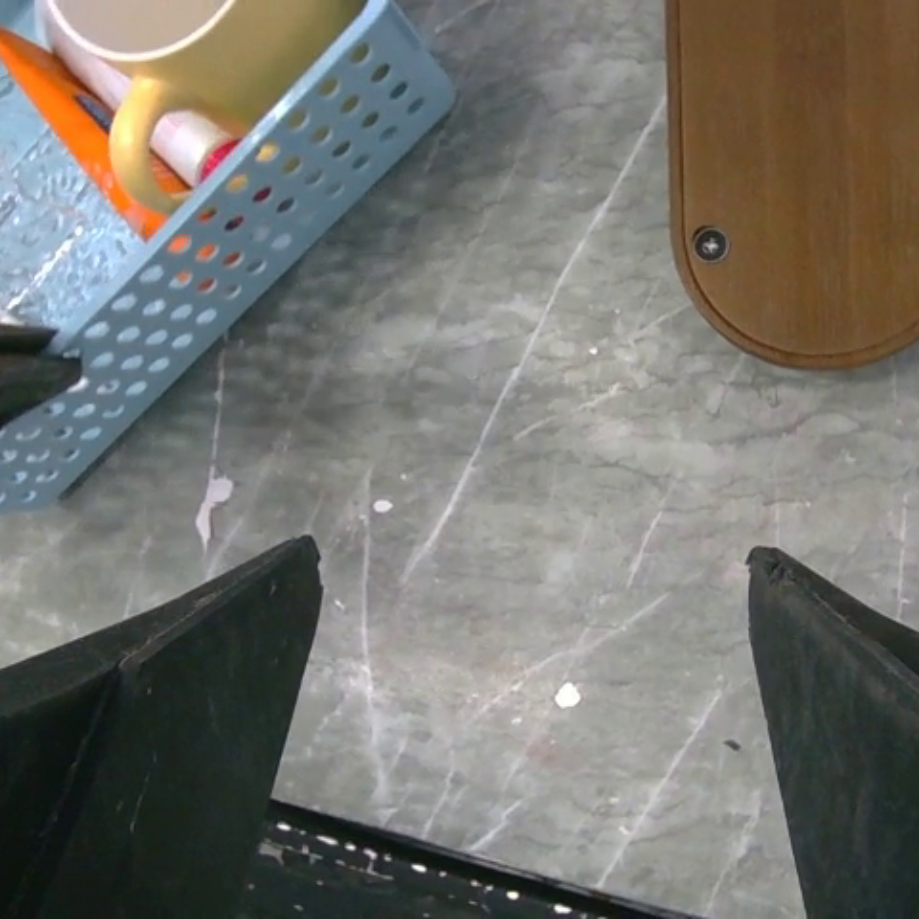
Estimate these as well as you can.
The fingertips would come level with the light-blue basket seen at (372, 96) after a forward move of 19.6 cm.
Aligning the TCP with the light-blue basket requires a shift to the left.
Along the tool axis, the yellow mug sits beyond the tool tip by 18.0 cm.
